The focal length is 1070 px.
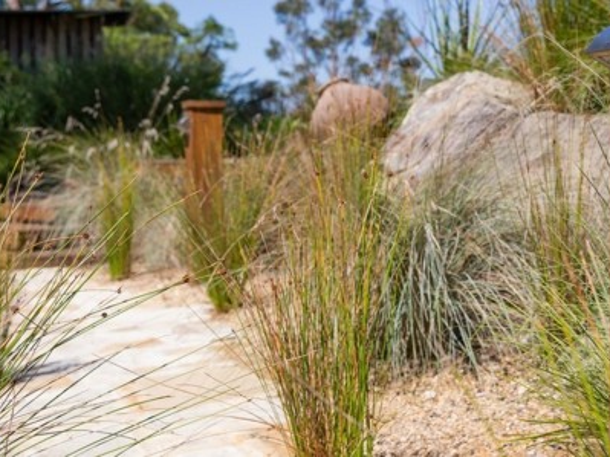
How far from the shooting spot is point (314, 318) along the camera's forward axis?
254 centimetres

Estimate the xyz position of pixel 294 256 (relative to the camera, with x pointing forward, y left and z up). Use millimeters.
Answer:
(2727, 27, -70)

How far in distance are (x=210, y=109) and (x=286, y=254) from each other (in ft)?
10.3

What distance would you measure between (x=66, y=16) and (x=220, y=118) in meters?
7.58

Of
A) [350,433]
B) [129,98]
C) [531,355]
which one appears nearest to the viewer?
[350,433]

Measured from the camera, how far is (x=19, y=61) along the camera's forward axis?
12.5 meters

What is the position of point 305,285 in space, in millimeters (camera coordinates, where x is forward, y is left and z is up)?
(2587, 0, -136)

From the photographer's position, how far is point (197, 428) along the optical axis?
316cm

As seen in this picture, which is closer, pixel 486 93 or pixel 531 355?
pixel 531 355

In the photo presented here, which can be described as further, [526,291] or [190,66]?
[190,66]

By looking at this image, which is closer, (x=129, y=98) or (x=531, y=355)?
(x=531, y=355)

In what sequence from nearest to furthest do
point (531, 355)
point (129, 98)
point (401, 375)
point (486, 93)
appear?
1. point (531, 355)
2. point (401, 375)
3. point (486, 93)
4. point (129, 98)

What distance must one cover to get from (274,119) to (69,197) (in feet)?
8.21

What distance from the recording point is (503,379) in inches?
129

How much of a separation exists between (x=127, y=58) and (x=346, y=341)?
9655 millimetres

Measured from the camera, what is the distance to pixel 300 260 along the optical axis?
9.00 feet

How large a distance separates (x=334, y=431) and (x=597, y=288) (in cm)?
80

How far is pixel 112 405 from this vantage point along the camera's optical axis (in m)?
3.58

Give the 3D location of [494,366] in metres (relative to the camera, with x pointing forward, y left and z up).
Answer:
(3.42, -0.61, -0.44)

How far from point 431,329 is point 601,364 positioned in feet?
3.64

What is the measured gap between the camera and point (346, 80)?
7356mm

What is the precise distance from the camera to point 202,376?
3.92 meters

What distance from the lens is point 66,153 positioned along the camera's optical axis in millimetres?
8543
